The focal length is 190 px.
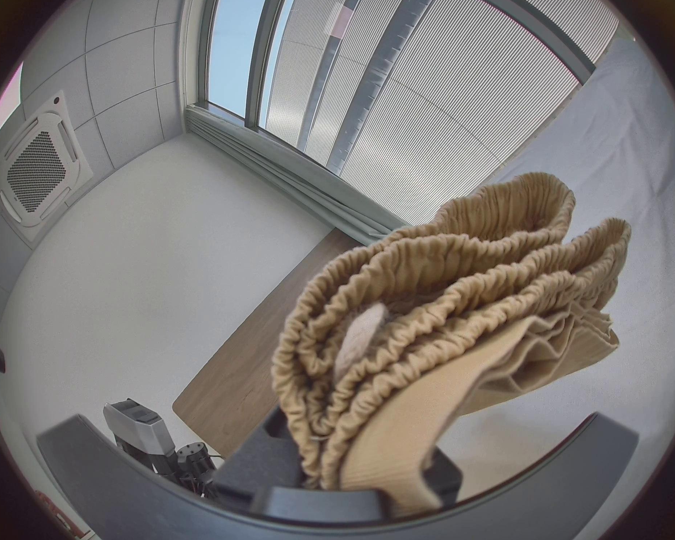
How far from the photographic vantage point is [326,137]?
104.1 centimetres

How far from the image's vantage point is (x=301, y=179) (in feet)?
3.877

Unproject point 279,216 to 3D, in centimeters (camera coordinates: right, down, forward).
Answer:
(-41.7, -37.9, 127.9)

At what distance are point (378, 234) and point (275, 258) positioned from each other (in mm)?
657

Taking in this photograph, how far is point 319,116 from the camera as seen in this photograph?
38.00 inches

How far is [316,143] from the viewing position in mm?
1104

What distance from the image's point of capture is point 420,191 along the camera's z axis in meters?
0.955

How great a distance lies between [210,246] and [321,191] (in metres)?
0.784

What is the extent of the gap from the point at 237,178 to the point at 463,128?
155.9 centimetres

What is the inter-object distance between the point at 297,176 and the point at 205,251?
30.33 inches

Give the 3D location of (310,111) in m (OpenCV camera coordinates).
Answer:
(-0.167, -1.005, 0.970)

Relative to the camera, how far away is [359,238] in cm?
119.4

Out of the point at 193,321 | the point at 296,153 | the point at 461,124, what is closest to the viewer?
the point at 461,124

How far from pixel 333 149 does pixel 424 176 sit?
0.585m

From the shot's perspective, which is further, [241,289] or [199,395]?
[241,289]

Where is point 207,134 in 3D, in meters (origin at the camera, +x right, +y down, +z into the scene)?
(-1.212, -1.265, 1.292)

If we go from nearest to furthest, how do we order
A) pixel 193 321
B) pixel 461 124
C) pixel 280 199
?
1. pixel 461 124
2. pixel 193 321
3. pixel 280 199

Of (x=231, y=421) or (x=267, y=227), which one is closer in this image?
(x=231, y=421)

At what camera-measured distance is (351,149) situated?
1014 millimetres

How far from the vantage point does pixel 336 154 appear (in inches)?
42.54

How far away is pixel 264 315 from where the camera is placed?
0.930 metres

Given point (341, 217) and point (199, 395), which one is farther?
point (341, 217)

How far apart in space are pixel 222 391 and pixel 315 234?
1090 mm
